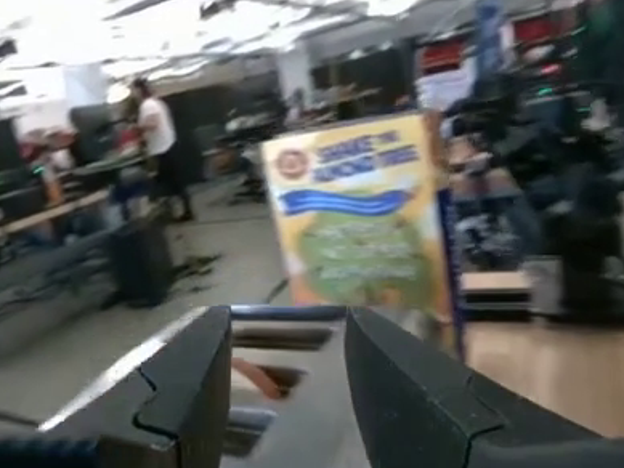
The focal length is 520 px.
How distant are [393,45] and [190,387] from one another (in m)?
5.896

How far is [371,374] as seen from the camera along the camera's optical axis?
9.0 cm

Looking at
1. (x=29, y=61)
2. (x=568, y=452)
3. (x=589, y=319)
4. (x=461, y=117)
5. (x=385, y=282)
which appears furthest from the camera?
(x=29, y=61)

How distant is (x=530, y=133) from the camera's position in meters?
0.567

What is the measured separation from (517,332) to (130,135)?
420.7 cm

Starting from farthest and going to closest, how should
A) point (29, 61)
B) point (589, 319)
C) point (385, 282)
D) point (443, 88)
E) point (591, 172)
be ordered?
point (29, 61) > point (443, 88) > point (589, 319) > point (385, 282) > point (591, 172)

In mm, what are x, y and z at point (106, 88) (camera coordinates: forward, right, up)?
(5068, -2084, 1476)

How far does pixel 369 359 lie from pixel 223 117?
600.1 cm

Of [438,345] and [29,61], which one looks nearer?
[438,345]

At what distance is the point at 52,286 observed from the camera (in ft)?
12.279

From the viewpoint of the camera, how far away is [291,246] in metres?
0.655

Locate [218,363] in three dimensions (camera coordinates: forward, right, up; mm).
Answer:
(81, -15, -21)

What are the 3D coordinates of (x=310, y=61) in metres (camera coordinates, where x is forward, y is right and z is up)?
(5.657, -0.032, 1.857)

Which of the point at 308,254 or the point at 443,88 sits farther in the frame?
the point at 443,88

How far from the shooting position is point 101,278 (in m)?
4.143

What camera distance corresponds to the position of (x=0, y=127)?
4.470 m

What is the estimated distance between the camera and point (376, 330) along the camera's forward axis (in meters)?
0.094

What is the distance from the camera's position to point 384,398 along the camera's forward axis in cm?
8.5

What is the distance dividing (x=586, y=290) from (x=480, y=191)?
115.2 cm

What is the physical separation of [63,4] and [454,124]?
166.37 inches

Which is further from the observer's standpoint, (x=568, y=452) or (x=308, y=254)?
(x=308, y=254)

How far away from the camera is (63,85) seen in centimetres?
477.0

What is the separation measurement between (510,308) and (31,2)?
16.305 feet
